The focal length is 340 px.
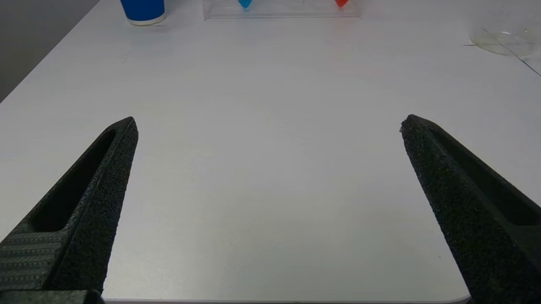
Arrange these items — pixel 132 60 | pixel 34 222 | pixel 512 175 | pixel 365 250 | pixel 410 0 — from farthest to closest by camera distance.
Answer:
pixel 410 0 → pixel 132 60 → pixel 512 175 → pixel 365 250 → pixel 34 222

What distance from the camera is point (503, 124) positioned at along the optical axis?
0.33 meters

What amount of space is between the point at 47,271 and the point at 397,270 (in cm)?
20.9

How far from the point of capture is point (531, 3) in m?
0.41

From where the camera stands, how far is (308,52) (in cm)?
42.8

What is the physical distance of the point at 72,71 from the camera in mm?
389

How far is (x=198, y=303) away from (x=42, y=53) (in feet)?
2.74

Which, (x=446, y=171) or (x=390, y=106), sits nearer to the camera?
(x=446, y=171)

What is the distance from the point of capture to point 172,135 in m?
0.31

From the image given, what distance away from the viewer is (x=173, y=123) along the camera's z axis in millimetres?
322

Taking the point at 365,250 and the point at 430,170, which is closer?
the point at 430,170

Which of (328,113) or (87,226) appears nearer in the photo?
(87,226)

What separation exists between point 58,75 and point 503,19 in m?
0.55

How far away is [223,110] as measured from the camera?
337mm

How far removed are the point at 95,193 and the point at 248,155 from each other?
21.3 centimetres

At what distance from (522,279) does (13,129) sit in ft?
1.29

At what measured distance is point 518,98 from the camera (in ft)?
1.19

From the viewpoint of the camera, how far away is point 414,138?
0.12 metres

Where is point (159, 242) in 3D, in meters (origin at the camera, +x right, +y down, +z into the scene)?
(-0.078, 0.063, 0.232)

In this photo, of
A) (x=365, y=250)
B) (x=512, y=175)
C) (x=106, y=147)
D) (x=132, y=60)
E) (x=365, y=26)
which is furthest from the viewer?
(x=365, y=26)

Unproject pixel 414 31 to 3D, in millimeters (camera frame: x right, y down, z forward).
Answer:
(201, -170, 477)

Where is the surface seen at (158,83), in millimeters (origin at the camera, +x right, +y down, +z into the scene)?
(-128, -79, 372)

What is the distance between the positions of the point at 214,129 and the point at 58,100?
18.2cm
